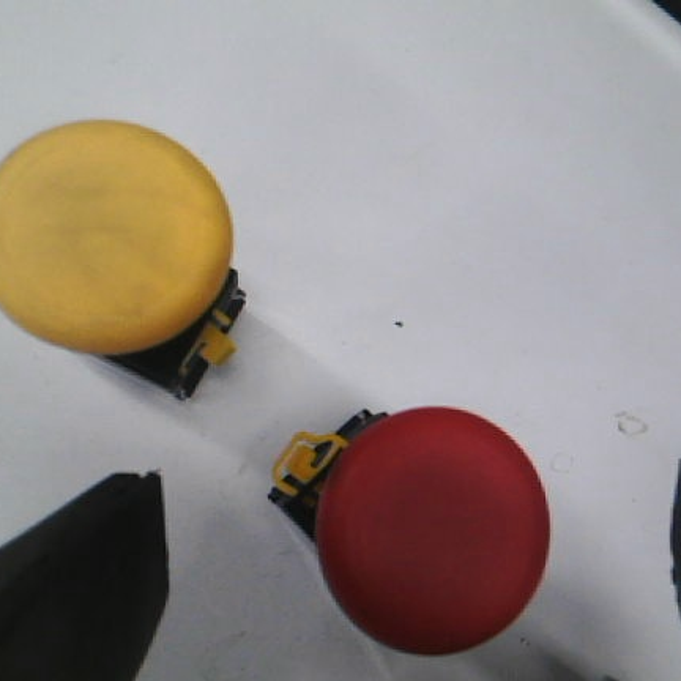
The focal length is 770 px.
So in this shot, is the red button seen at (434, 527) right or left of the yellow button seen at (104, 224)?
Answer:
Right.
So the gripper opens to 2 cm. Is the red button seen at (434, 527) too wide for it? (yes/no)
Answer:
Yes.
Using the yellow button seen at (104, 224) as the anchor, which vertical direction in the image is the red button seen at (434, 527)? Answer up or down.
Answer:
Down.
